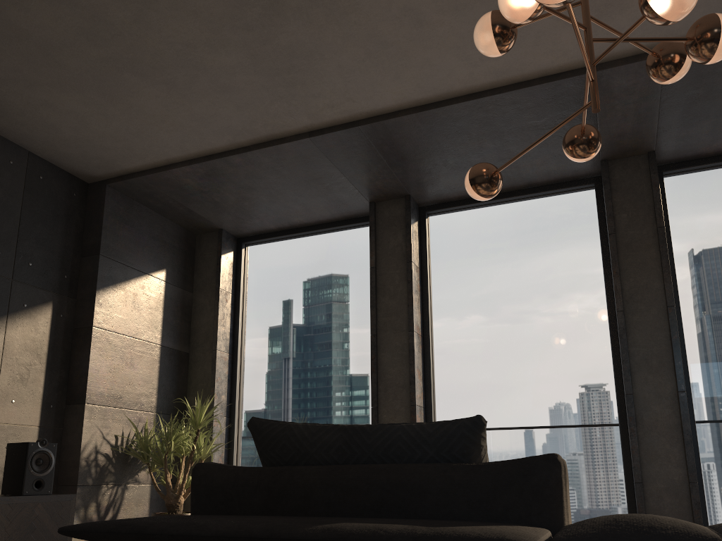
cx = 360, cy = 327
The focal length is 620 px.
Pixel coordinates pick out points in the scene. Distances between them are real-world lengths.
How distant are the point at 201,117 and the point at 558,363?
3203 mm

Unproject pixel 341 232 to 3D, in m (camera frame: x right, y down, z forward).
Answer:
(-0.18, -0.89, 5.87)

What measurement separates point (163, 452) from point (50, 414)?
0.88 metres

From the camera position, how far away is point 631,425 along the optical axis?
4.30 metres

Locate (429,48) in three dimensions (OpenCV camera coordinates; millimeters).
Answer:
(397, -1610, 3595)

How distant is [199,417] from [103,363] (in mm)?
861

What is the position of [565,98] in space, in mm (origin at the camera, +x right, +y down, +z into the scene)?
(1311, -1469, 3999)

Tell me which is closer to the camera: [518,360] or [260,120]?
[260,120]

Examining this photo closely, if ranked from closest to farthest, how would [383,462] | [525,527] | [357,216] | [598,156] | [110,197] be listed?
[525,527]
[383,462]
[598,156]
[110,197]
[357,216]

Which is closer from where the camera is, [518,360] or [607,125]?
[607,125]

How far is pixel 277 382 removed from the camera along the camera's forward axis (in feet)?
19.0

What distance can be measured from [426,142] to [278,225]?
199 cm

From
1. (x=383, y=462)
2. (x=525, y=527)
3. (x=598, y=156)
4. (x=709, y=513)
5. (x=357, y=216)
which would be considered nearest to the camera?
(x=525, y=527)

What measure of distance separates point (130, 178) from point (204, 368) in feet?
5.96

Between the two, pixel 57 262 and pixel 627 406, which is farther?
pixel 57 262

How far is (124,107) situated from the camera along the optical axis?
4.14 m

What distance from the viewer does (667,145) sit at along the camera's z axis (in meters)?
4.57

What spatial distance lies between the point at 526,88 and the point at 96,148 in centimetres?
311

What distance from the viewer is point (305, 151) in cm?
462

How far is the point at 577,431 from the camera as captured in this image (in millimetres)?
4704

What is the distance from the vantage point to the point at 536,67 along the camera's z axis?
3771mm

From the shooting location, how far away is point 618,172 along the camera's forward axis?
15.5ft

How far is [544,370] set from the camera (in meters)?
4.89
